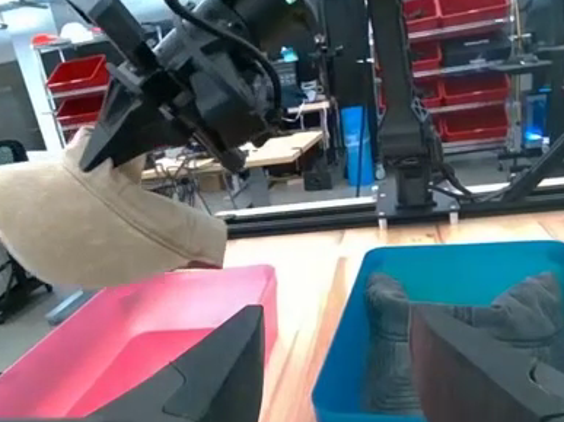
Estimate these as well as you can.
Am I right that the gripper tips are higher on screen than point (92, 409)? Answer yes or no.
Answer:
Yes.
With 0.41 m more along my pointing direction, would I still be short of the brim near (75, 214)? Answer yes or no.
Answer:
no
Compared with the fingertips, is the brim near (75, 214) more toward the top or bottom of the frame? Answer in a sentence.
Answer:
The brim near (75, 214) is closer to the top edge than the fingertips.
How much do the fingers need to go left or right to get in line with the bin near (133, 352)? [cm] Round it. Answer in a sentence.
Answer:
The left/right displacement of the bin near (133, 352) relative to the tool tip is 19 cm to the left.
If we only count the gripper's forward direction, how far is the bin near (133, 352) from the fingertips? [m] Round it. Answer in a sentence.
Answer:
Depth-wise, along the approach, the bin near (133, 352) lies in front of the fingers by 0.34 m.
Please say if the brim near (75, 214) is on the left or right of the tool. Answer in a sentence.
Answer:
Relative to my fingers, the brim near (75, 214) is on my left.
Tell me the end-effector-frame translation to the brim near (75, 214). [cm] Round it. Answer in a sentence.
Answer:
In the end effector's own frame, reaching the brim near (75, 214) takes a move of 18 cm to the left, 4 cm down and 24 cm forward.
